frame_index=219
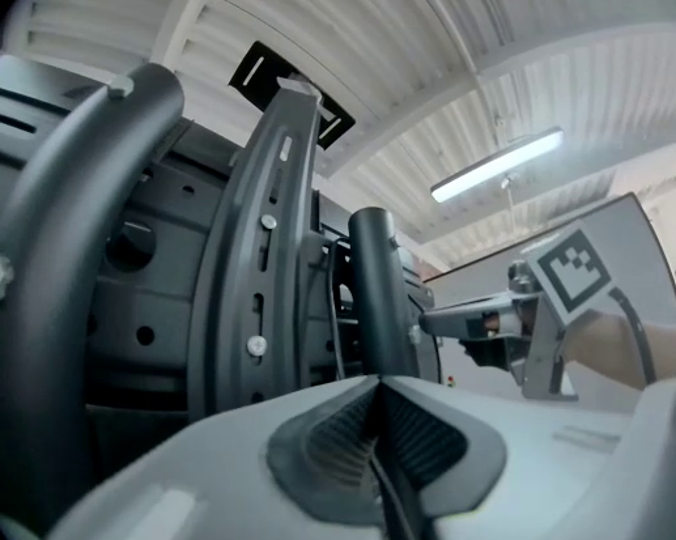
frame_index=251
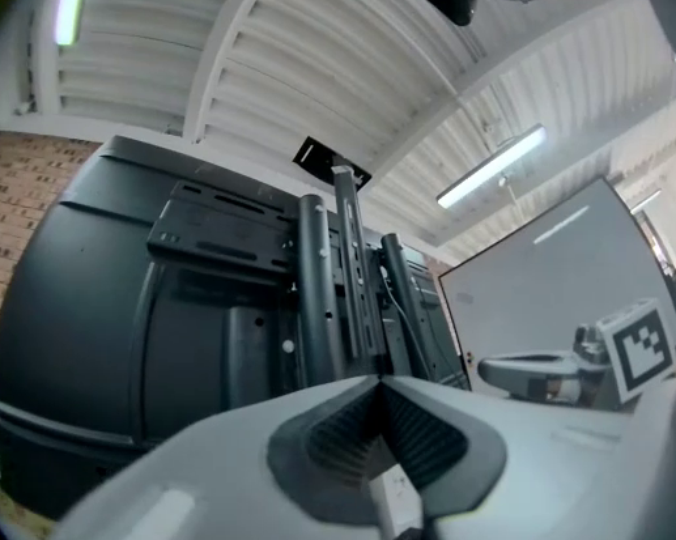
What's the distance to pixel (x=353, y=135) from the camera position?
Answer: 1.435m.
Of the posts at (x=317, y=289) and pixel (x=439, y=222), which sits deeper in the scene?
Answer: Pixel (x=439, y=222).
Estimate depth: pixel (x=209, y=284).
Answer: 0.279m.
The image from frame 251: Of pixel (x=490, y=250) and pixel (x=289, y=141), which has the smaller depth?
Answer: Pixel (x=490, y=250).
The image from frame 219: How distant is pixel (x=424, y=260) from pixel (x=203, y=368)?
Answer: 2.886m.
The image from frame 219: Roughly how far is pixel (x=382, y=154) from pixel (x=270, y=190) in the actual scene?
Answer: 1.687m.
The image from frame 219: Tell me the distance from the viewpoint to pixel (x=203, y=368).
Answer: 0.084m.
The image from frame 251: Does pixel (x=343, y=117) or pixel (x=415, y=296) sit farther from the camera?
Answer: Pixel (x=343, y=117).
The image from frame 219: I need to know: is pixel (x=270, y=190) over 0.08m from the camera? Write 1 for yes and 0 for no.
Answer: 1
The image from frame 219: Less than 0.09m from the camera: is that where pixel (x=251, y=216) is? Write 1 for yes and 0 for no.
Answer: 0
